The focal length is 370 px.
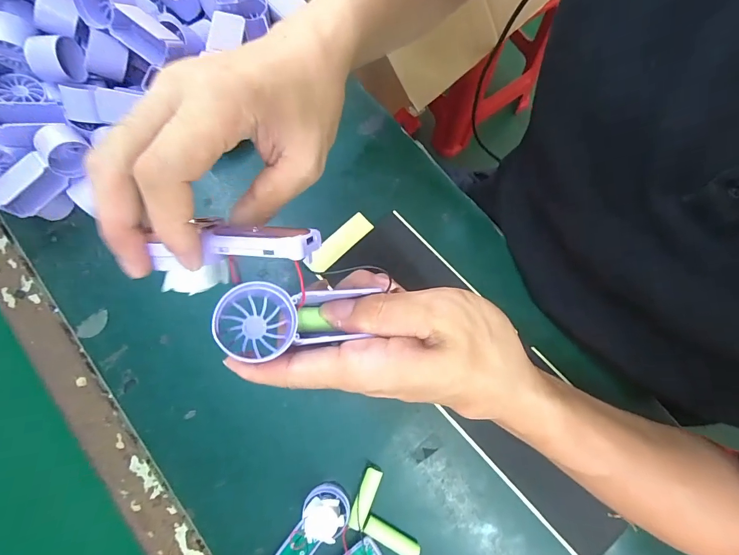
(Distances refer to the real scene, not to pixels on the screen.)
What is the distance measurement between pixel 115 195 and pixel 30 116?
31.7 cm

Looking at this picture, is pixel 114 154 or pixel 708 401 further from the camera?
pixel 708 401

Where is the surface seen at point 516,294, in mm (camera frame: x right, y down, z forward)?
(147, 17, 374)

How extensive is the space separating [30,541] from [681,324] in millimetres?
638

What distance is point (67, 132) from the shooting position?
13.81 inches

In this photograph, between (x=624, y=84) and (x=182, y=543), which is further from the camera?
(x=182, y=543)

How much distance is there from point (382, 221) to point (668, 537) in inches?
13.00

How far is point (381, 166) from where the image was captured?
0.40 meters

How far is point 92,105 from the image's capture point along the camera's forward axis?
362 millimetres

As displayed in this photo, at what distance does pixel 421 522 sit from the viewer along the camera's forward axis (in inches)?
13.07

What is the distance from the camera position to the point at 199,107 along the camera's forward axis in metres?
0.15

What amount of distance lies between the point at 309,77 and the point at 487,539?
386 mm

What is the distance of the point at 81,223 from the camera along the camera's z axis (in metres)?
0.39

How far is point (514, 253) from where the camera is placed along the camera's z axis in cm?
38.6

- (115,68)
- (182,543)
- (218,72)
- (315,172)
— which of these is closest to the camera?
(218,72)

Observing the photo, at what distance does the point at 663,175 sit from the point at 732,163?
3.9cm

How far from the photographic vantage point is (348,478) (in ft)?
1.12

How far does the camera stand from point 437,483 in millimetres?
339

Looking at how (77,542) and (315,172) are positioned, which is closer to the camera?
(315,172)

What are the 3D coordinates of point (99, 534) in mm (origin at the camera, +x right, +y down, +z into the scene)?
(-324, 308, 447)

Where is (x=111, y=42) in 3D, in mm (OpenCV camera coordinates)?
(-245, -223, 354)

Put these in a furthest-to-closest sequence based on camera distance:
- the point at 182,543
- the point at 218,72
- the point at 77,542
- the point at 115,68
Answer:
the point at 77,542 → the point at 115,68 → the point at 182,543 → the point at 218,72

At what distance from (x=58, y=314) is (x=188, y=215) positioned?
0.33 m
